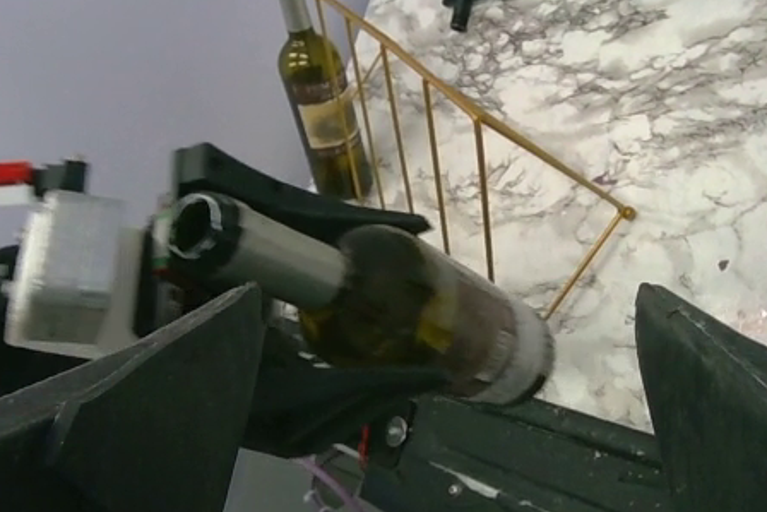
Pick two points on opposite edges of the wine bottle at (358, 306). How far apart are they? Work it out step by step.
Actual span ≈ 6.4 cm
Edges: (343, 365), (379, 227)
Apparent span = √((379 - 343)² + (365 - 227)²) = 143 px
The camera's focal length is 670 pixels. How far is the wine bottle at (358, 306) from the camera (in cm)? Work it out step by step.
Distance = focal length · actual span / apparent span = 670 · 6.4 / 143 = 30.0 cm
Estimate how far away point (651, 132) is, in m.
0.609
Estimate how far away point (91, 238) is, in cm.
22.9
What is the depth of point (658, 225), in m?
0.574
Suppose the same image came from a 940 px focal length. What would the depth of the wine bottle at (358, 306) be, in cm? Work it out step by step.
Distance = focal length · actual span / apparent span = 940 · 6.4 / 143 = 42.1 cm
